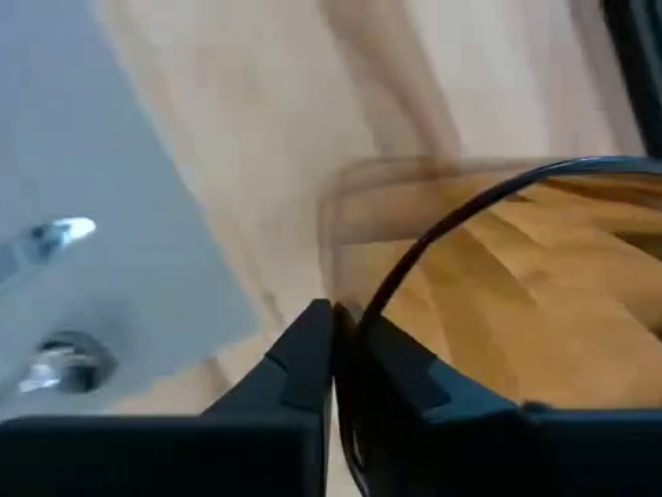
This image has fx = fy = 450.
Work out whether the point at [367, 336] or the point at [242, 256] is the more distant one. the point at [242, 256]
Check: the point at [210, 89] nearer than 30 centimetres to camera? yes
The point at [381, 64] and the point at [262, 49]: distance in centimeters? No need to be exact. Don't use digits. seven centimetres
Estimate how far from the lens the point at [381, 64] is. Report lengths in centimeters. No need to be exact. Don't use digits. twenty-six centimetres
